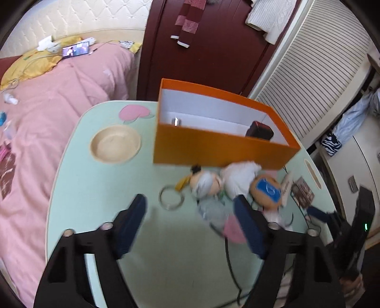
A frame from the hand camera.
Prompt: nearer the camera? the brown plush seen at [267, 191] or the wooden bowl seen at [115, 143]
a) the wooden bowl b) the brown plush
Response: b

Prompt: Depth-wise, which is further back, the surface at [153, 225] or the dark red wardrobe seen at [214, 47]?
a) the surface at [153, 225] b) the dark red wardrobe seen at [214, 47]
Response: b

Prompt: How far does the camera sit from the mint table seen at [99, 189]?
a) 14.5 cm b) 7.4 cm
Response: a

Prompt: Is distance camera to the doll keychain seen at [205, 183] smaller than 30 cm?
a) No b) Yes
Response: b

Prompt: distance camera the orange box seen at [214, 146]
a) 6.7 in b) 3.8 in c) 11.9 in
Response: a

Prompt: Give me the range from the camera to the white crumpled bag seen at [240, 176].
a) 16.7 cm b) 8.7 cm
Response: a

